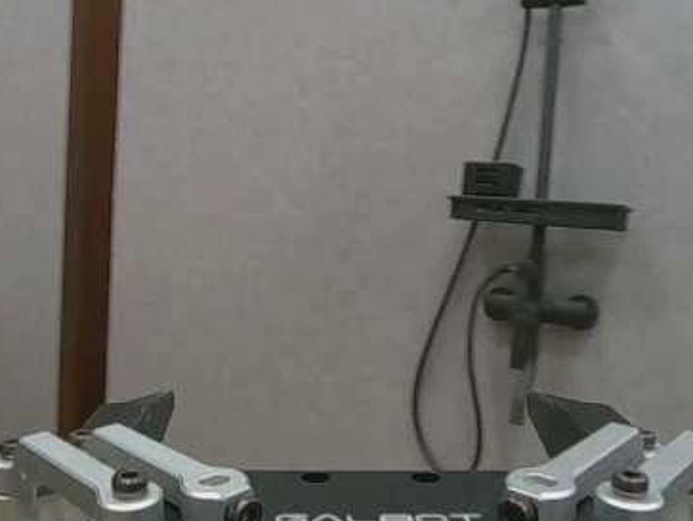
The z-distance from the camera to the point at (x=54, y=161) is 1.6 meters.
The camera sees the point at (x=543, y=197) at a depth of 1.1 meters.
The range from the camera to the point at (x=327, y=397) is 1.4 meters.
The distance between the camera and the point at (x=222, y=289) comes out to 1.5 meters.
